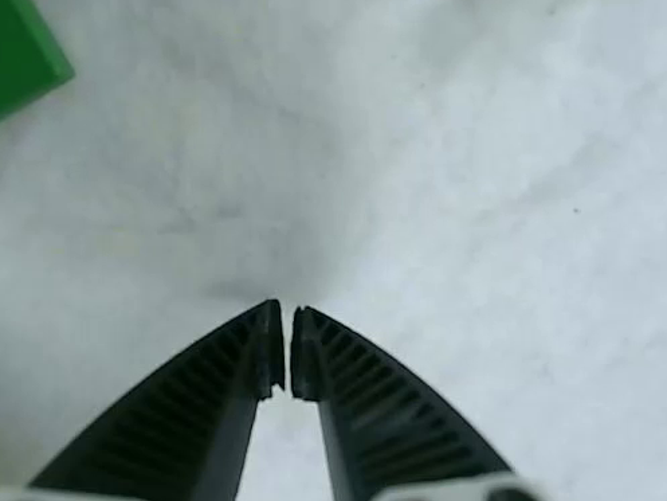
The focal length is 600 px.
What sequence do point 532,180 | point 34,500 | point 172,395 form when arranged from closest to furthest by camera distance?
point 34,500, point 172,395, point 532,180

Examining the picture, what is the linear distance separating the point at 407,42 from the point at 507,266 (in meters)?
0.051

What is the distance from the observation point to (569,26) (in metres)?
0.115

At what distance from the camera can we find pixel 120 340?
0.415 ft

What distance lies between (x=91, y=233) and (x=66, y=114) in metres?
0.023

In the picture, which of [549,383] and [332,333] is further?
[549,383]

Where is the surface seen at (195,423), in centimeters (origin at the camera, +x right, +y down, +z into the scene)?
(-2.1, 2.6, 9.2)

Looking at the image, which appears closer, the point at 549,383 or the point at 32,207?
the point at 32,207

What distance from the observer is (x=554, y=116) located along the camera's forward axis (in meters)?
0.120

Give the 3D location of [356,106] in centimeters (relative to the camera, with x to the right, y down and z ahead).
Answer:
(0.4, -2.8, 11.6)

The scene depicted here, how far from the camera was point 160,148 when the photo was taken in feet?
0.377

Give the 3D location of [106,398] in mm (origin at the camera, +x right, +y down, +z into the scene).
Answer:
(-49, 32, 130)

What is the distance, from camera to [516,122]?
12.0 cm

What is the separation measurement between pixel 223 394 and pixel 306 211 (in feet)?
0.133

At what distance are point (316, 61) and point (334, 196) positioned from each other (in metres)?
0.026

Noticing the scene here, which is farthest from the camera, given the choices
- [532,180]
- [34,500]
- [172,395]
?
[532,180]

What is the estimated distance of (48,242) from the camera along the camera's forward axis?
4.67 inches

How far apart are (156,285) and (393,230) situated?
50 mm

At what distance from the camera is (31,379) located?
12.7cm

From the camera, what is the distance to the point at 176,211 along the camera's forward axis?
119mm

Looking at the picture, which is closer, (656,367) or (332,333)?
(332,333)

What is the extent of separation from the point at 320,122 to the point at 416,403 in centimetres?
5.5

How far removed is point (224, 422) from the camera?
0.094m
